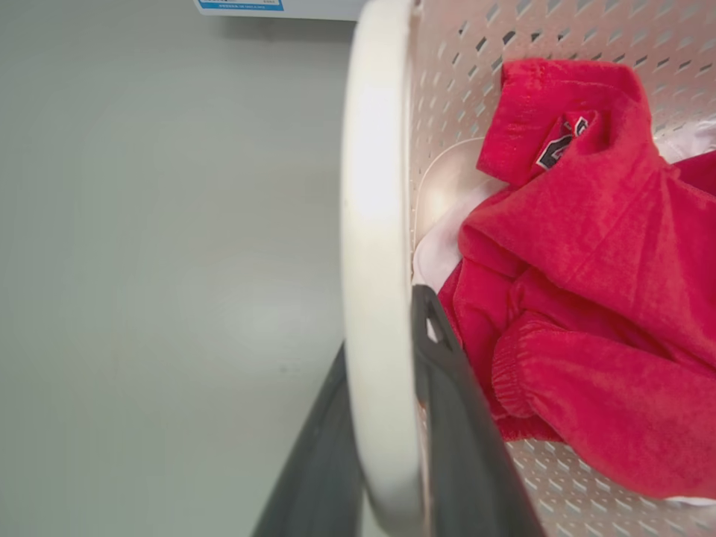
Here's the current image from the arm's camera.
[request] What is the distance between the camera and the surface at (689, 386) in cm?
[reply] 11.3
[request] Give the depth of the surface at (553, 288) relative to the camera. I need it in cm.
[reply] 15.1
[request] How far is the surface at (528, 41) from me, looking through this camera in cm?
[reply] 14.0
